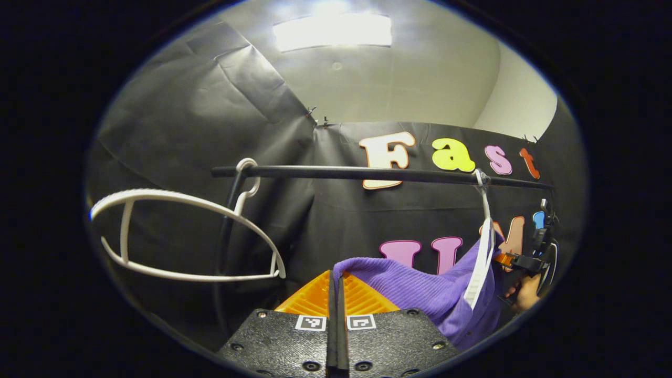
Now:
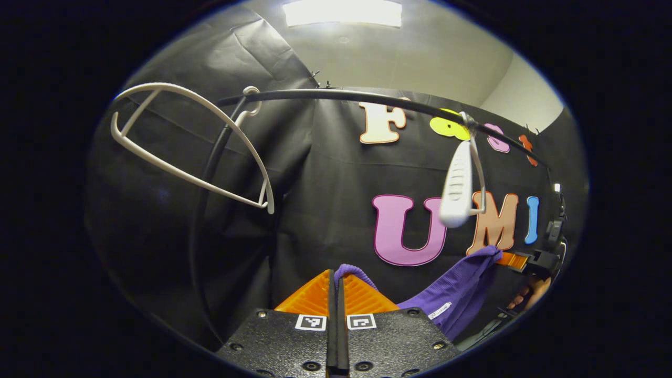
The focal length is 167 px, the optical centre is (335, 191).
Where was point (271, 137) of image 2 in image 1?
[273, 191]
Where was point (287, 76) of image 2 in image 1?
[283, 117]
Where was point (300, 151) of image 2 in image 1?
[303, 204]
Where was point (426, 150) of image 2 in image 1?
[431, 191]
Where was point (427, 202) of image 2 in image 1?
[435, 243]
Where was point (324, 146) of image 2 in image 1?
[327, 194]
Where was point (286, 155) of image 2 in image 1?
[290, 209]
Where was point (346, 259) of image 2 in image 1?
hidden
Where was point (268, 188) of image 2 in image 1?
[277, 259]
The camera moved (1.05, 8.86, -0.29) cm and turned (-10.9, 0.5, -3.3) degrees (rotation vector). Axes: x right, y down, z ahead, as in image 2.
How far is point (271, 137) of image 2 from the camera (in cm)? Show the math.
Match in image 1: (273, 191)
Lens distortion: too large to triangulate
Depth ≈ 45.9 cm
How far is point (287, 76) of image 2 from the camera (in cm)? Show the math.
Match in image 1: (283, 117)
Lens distortion: too large to triangulate
Depth ≈ 50.1 cm
